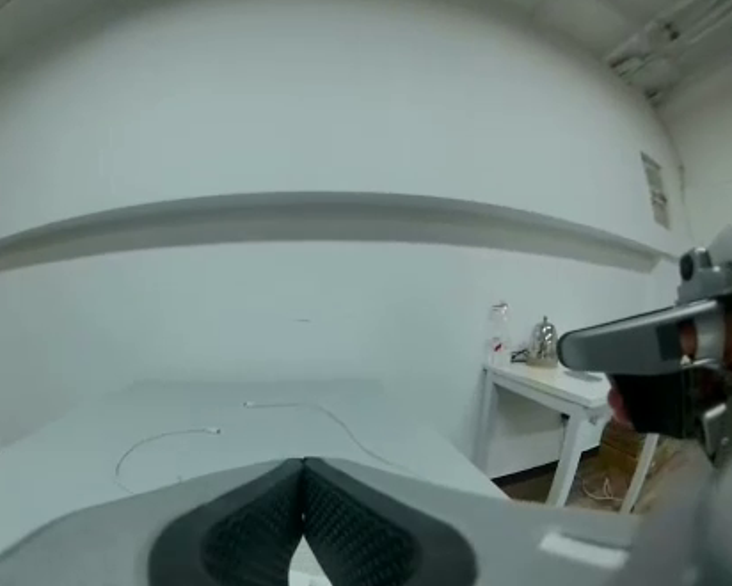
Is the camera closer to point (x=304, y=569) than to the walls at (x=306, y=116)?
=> Yep.
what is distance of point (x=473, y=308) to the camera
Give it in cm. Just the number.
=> 127.3
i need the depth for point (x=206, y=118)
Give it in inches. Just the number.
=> 37.7
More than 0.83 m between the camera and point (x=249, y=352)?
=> Yep.
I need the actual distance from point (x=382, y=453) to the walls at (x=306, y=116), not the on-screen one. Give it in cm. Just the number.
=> 124.0
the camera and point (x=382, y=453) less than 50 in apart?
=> Yep.
